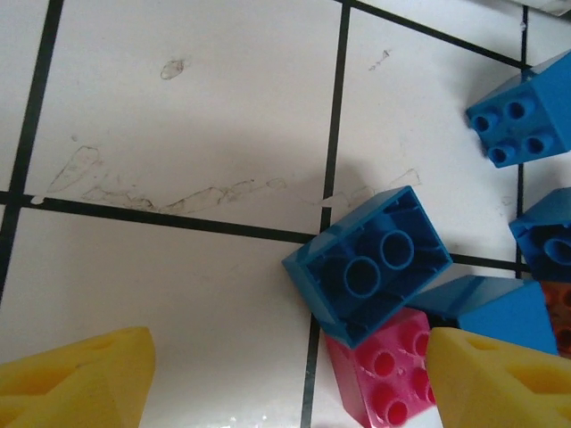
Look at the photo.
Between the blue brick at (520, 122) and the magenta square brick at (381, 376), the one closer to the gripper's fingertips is the magenta square brick.
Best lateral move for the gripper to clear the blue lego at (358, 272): left.
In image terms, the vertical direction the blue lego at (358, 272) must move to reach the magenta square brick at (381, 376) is down.
